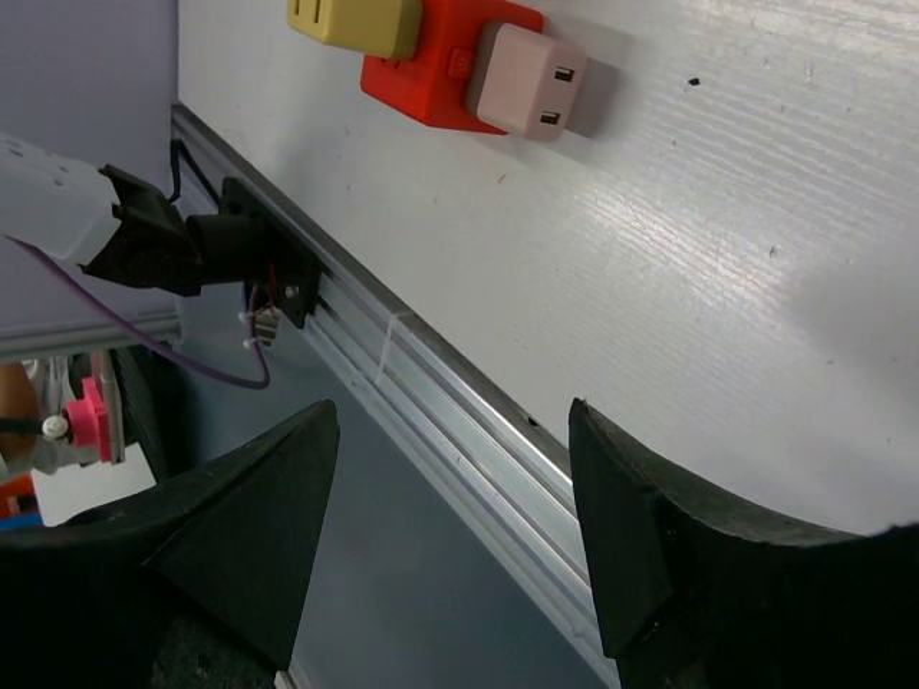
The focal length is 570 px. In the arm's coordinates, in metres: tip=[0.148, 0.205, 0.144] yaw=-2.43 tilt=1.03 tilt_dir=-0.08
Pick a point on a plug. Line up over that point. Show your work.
Plug: pixel (371, 27)
Spot straight below the gripper: (705, 340)
Offset right in the picture ≈ -0.109 m
Offset up in the picture ≈ 0.127 m
Picture right, in the arm's axes = (cos(yaw), sin(yaw)) = (cos(-2.43), sin(-2.43)) = (-0.757, -0.653)
Picture up, in the arm's axes = (-sin(yaw), cos(yaw)) = (0.653, -0.757)
Move = offset right × picture right + offset up × picture up = -0.109 × (-0.757, -0.653) + 0.127 × (0.653, -0.757) = (0.165, -0.025) m
Target = tip + move = (0.148, 0.205) + (0.165, -0.025) = (0.313, 0.180) m
Length of the move = √(0.165² + (-0.025)²) = 0.167 m
Lined up before moving (within 0.02 m)? 0.167 ≥ 0.02, so no
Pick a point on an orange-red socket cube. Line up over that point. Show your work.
Orange-red socket cube: pixel (425, 85)
Spot straight below the gripper: (705, 340)
Offset right in the picture ≈ -0.107 m
Offset up in the picture ≈ 0.108 m
Picture right, in the arm's axes = (cos(yaw), sin(yaw)) = (cos(-2.43), sin(-2.43)) = (-0.757, -0.653)
Picture up, in the arm's axes = (-sin(yaw), cos(yaw)) = (0.653, -0.757)
Move = offset right × picture right + offset up × picture up = -0.107 × (-0.757, -0.653) + 0.108 × (0.653, -0.757) = (0.152, -0.012) m
Target = tip + move = (0.148, 0.205) + (0.152, -0.012) = (0.300, 0.193) m
Length of the move = √(0.152² + (-0.012)²) = 0.152 m
Lined up before moving (within 0.02 m)? 0.152 ≥ 0.02, so no
